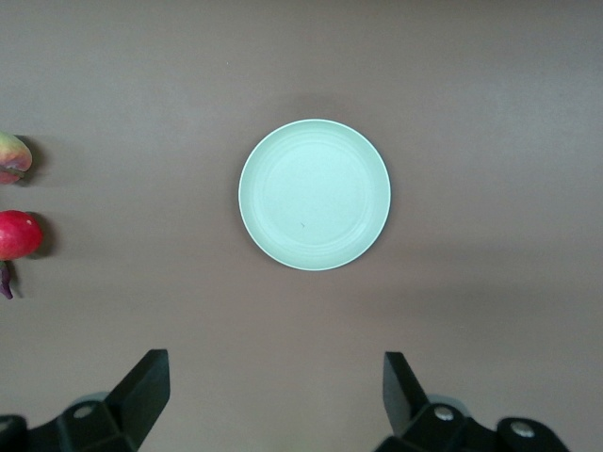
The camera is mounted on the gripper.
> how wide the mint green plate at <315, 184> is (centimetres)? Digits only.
22.4
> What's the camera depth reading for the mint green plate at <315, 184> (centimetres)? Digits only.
55.9
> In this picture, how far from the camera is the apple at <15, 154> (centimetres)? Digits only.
52.5
